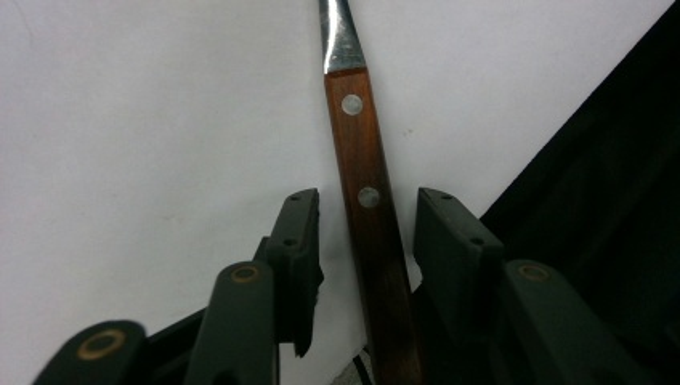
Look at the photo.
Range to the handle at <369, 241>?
The depth is 0.091 meters.
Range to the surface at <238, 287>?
The depth is 0.061 meters.
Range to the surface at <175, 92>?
The depth is 0.109 meters.
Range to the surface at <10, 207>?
The depth is 0.113 meters.
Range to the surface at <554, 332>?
The depth is 0.052 meters.
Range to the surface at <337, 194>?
The depth is 0.111 meters.
